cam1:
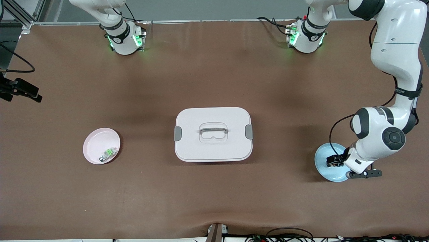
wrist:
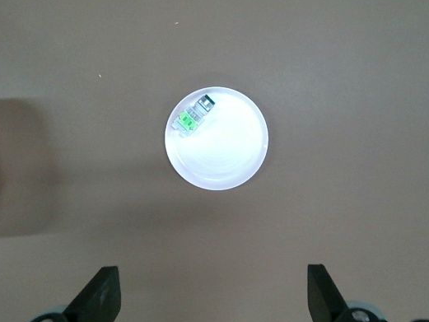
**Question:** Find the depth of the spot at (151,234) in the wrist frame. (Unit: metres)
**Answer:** 0.615 metres

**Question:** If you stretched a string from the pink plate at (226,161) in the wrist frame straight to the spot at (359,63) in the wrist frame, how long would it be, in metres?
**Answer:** 0.299 metres

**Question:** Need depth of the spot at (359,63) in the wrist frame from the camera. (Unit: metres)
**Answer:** 0.549 metres

